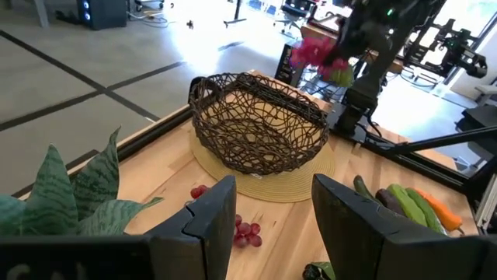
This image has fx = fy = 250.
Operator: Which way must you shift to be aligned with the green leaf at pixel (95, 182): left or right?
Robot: left
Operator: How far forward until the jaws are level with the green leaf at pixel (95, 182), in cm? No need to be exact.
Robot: 11
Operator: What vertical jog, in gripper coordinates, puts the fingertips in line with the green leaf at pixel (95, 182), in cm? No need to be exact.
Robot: 6 down
